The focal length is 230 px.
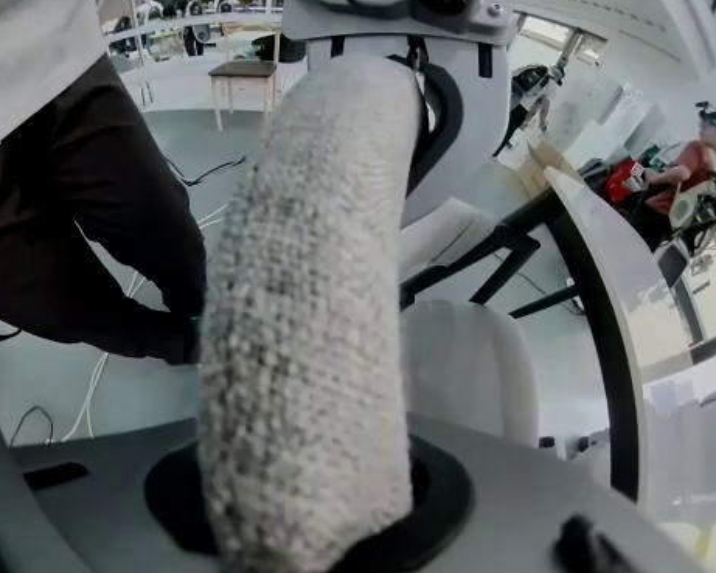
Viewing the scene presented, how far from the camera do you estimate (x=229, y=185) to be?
1075 mm

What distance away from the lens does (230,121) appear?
138.4cm

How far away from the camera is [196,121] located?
1.324 meters

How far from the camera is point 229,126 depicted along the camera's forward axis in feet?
4.422

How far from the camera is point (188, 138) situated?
1210 mm

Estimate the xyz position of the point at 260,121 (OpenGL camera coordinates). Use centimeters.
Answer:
(-68.8, 125.5, -144.5)

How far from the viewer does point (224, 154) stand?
1.187m

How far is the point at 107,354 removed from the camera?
1.818 feet

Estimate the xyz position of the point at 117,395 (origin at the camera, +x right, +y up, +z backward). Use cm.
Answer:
(-82.8, -39.8, -51.6)

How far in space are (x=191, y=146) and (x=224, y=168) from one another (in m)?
0.412

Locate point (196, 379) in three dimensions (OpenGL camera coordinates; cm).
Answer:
(-55.3, -33.4, -66.5)

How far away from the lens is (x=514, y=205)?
1.951 meters

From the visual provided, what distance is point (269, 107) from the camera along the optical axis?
131.1 centimetres
